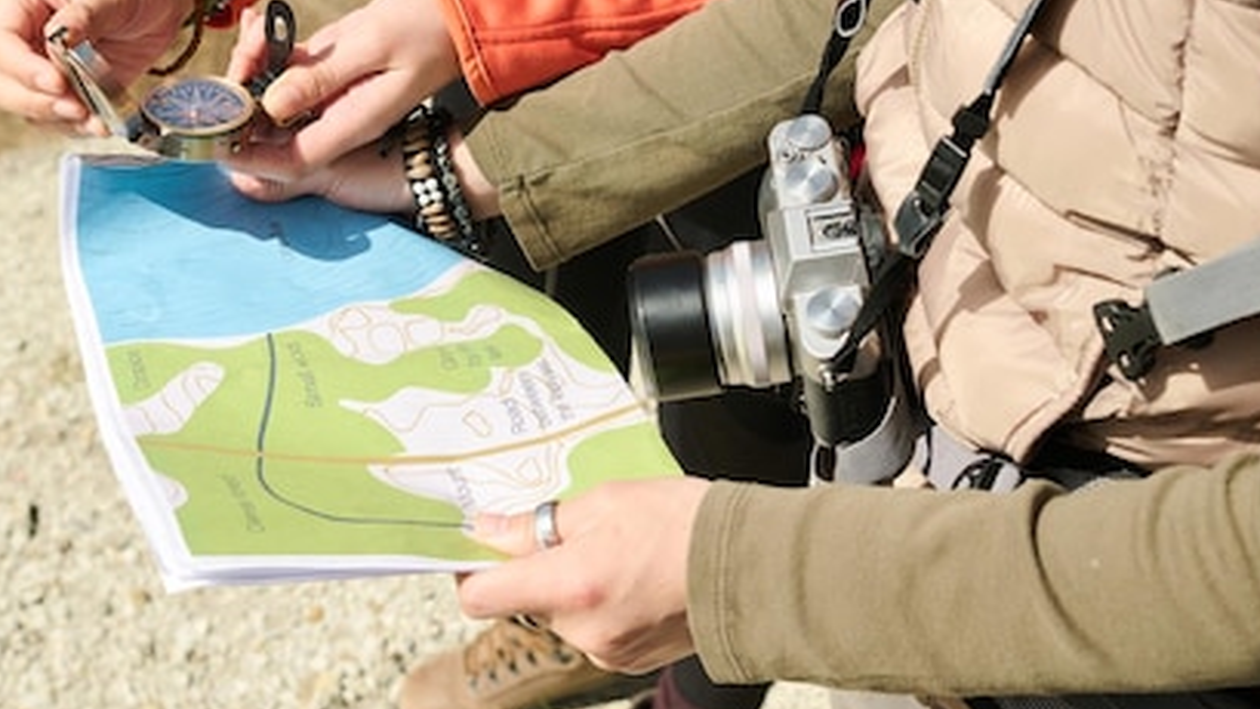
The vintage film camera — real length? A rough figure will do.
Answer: 120 mm
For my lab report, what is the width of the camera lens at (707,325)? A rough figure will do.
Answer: 52 mm
